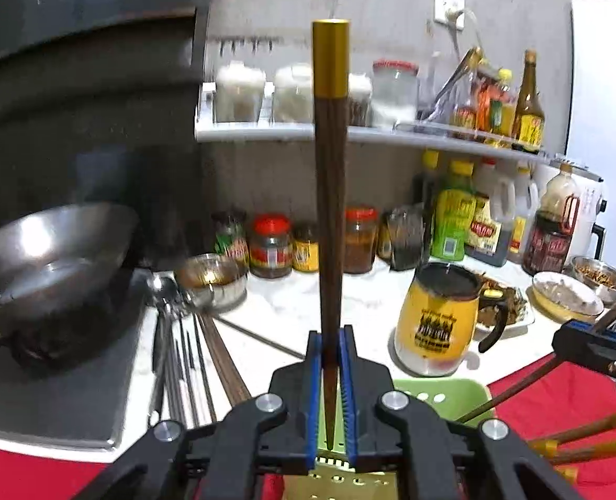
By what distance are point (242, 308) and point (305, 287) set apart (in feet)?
0.435

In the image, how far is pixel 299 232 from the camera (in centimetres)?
63.8

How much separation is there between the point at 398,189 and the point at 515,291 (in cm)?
33.8

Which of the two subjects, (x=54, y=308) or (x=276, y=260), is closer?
(x=54, y=308)

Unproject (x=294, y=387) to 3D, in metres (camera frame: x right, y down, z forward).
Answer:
(-0.004, 0.039, 0.086)

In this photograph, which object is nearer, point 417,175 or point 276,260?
point 276,260

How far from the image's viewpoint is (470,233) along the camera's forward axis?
0.738m

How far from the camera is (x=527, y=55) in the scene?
0.539 m

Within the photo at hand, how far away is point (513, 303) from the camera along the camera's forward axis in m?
0.505

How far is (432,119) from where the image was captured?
1.807 feet

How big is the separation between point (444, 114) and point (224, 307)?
1.773 feet

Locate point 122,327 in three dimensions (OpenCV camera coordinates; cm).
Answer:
(-28.9, 11.6, 43.0)

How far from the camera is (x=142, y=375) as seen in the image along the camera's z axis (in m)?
0.362

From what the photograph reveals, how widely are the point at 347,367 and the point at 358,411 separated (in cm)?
2.1

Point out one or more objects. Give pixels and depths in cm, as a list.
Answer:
- wok (49, 260): 44.2 cm

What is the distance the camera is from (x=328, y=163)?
65mm

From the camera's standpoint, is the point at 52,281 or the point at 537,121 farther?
the point at 537,121

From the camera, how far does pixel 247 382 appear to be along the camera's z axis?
1.220 feet
